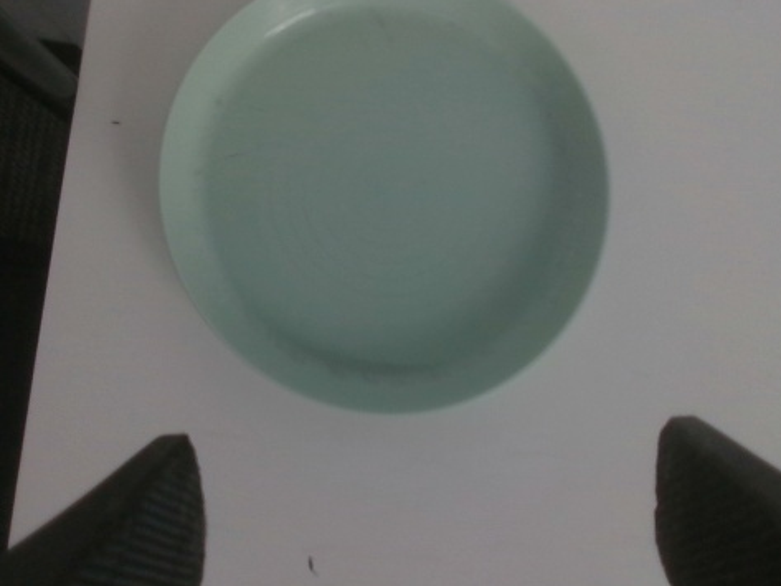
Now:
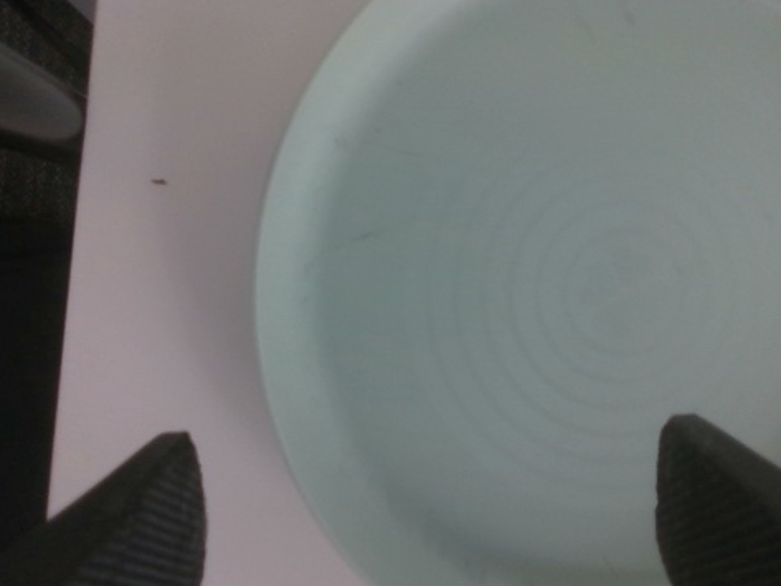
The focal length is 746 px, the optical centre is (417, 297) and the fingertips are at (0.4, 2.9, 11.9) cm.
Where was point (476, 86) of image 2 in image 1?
[300, 74]
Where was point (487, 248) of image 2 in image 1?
[306, 166]
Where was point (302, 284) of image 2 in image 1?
[194, 182]
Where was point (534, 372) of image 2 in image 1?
[335, 240]
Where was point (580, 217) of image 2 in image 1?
[362, 149]
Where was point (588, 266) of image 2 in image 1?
[367, 178]
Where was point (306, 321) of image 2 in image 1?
[196, 203]
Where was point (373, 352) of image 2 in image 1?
[239, 227]
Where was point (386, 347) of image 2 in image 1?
[246, 224]
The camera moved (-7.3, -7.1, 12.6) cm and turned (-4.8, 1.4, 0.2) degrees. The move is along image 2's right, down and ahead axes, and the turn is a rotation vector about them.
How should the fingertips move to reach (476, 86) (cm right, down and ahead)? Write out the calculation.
Match in image 1: (300, 74)
Lens distortion: small
With the camera's turn undone = (300, 74) rotated by (4.8, -1.4, -0.2) degrees = (277, 3)
Shift in x = 277 − 476 = -199 px
Pixels from centre = 277 − 417 = -140 px
Depth = (focal length × move right − pixels from centre × move ahead) / shift = (746 × (-7.3) − (-140) × 12.6) / (-199) = (-5445.8 − (-1764)) / (-199) = -3681.8 / (-199) = 18.5 cm
Right of the camera = (x − centre x) × depth / focal length = (476 − 417) × 18.5 / 746 = 1.5 cm
Down from the camera = (y − centre y) × depth / focal length = (86 − 297) × 18.5 / 746 = -5.2 cm
From the fingertips = (right, down, depth) − fingertips = (1.5, -5.2, 18.5) − (0.4, 2.9, 11.9) = (1.1, -8.1, 6.6) cm
Between the fingers? no
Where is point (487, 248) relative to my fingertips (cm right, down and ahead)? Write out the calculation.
Match in image 1: (306, 166)
Lens distortion: small
With the camera's turn undone = (306, 166) rotated by (4.8, -1.4, -0.2) degrees = (284, 100)
Shift in x = 284 − 487 = -203 px
Pixels from centre = 284 − 417 = -133 px
Depth = (focal length × move right − pixels from centre × move ahead) / shift = (746 × (-7.3) − (-133) × 12.6) / (-203) = (-5445.8 − (-1675.8)) / (-203) = -3770 / (-203) = 18.6 cm
Right of the camera = (x − centre x) × depth / focal length = (487 − 417) × 18.6 / 746 = 1.7 cm
Down from the camera = (y − centre y) × depth / focal length = (248 − 297) × 18.6 / 746 = -1.2 cm
From the fingertips = (right, down, depth) − fingertips = (1.7, -1.2, 18.6) − (0.4, 2.9, 11.9) = (1.3, -4.1, 6.7) cm
Between the fingers? no
